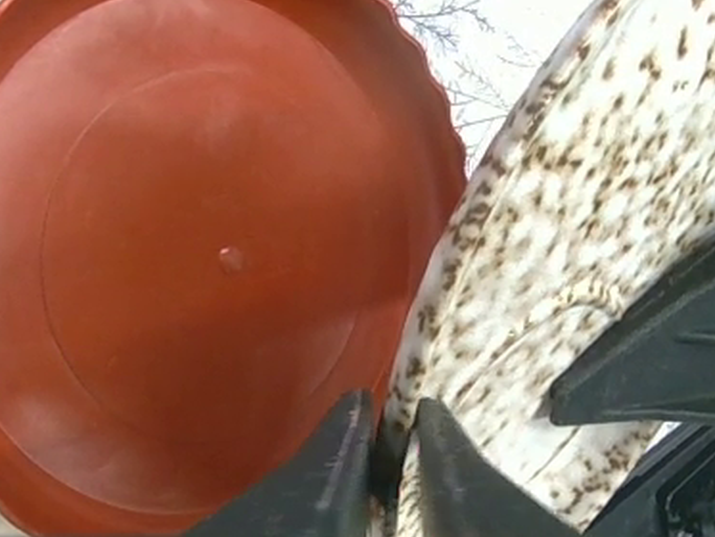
Query: I want to know how far the spot at pixel x=495, y=432 is from the camera. In centimeters, please. Just the number.
Result: 16.9
Query: What distance is the spot at pixel x=560, y=2 from the camera at? In centimeters, please. Just the number.
Result: 36.0
Query: Along the viewing direction, how far away is the spot at pixel x=576, y=123? In centimeters, please. Just the number.
Result: 12.8
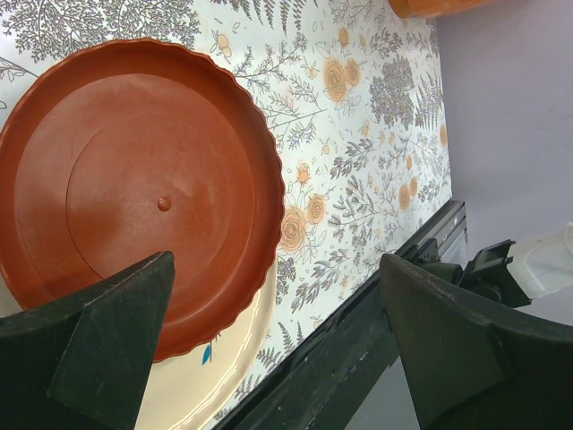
Query: I want to know how far the spot at pixel x=234, y=88 is from the camera. In centimeters, please. Just the number.
Result: 22.3
Query: What distance is the spot at pixel x=196, y=132 from the camera at? In centimeters, please. Just the number.
Result: 22.2
Query: Along the viewing direction, how far away is the spot at pixel x=178, y=348? In centimeters, please. Just the number.
Result: 20.7
